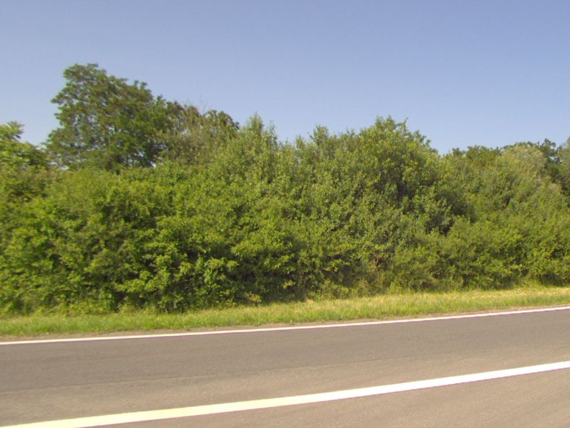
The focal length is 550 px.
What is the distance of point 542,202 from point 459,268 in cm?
795

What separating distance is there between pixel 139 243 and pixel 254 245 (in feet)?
9.45

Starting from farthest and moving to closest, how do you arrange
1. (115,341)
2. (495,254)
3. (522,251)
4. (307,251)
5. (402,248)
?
(522,251) → (495,254) → (402,248) → (307,251) → (115,341)

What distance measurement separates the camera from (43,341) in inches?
366

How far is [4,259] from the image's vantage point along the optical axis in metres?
14.2

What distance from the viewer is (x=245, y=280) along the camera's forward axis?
1521 centimetres

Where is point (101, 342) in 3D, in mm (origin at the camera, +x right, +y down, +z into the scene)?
(-2946, 1999, 9158)

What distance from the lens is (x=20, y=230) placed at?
1376 centimetres

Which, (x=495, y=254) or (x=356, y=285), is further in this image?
(x=495, y=254)

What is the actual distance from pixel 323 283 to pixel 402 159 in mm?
8160

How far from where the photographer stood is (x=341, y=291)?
1689 cm

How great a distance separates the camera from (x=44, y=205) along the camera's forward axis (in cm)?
1459

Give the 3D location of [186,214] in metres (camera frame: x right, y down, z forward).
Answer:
(-2.65, 0.01, 15.48)

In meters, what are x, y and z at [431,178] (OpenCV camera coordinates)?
(6.05, -1.42, 22.09)

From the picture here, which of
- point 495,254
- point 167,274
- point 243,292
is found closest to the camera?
point 167,274

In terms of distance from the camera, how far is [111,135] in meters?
42.9

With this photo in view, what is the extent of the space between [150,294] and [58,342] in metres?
4.96

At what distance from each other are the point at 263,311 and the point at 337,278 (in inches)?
201

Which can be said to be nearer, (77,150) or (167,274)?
(167,274)

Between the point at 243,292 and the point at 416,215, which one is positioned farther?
the point at 416,215

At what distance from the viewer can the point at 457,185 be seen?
23224mm

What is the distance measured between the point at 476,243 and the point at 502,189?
24.0ft

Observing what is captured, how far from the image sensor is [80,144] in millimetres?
45096
